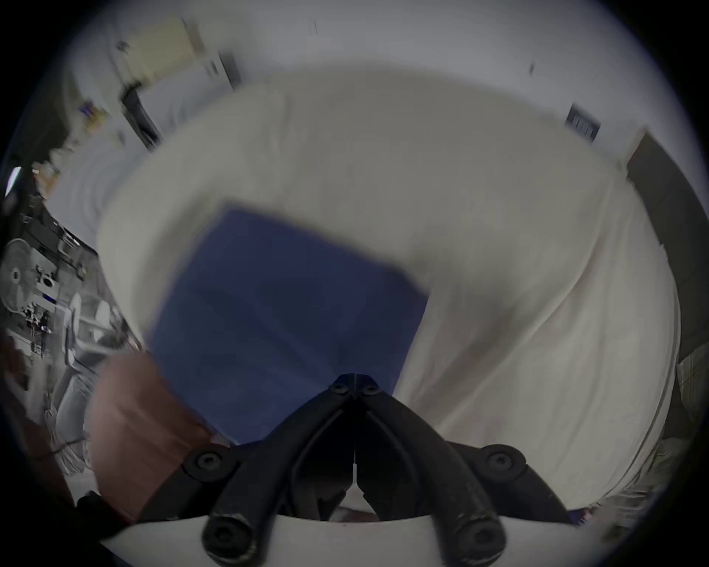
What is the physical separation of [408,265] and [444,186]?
9.8cm

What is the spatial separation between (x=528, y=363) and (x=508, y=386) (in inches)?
1.08

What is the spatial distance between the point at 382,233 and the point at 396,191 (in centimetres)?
5.2

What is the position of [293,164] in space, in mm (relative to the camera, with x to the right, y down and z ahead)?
(-72, -141, 215)

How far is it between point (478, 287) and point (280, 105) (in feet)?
1.430

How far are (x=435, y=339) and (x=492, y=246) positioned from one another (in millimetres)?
98

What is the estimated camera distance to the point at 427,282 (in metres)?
0.157

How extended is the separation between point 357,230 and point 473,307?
115mm

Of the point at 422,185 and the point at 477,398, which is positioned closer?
the point at 477,398

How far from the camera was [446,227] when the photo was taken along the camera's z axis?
0.170 m

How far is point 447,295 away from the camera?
152 mm

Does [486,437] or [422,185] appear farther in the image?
[422,185]

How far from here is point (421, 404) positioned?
0.133 meters

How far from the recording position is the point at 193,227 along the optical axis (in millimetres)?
203

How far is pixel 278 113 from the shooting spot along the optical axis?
0.892 feet

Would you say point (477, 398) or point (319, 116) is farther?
point (319, 116)

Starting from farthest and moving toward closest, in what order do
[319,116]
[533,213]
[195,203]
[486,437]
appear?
1. [319,116]
2. [195,203]
3. [533,213]
4. [486,437]

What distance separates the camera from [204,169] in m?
0.245

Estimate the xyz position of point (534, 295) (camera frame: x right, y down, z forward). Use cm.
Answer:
(15.8, 1.1, 14.1)

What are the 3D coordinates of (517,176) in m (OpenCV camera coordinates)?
(0.200, -0.131, 0.184)

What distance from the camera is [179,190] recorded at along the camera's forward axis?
9.40 inches

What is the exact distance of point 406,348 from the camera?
0.147m

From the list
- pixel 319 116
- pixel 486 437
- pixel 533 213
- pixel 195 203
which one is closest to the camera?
pixel 486 437
